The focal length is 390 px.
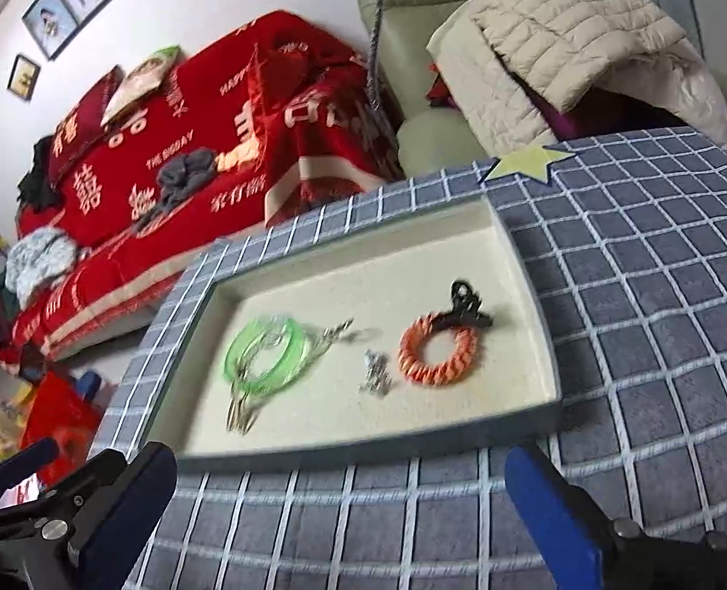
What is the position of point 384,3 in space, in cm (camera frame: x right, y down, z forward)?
(8.2, -91.9, 97.1)

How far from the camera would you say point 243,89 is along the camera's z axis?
54.89 inches

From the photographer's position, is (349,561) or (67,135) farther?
(67,135)

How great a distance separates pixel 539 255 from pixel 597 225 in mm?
64

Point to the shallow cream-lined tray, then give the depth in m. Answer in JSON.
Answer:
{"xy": [508, 358], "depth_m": 0.228}

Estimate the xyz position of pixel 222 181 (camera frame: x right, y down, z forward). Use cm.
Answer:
(-46.1, -38.8, 121.0)

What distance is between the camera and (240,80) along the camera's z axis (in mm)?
1382

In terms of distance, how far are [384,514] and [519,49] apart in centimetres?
67.7

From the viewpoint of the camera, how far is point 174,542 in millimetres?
211

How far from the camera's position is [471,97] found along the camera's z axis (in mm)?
647

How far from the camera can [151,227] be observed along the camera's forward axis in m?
1.27

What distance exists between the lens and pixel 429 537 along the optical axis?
166 mm

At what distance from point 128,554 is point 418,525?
15.1 cm

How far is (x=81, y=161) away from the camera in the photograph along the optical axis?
5.330 ft

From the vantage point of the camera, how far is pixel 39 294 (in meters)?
1.65

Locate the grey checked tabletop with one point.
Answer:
[698, 346]

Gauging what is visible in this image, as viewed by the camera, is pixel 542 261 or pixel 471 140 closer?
pixel 542 261

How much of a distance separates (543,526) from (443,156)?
64.9 centimetres

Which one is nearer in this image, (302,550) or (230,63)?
(302,550)
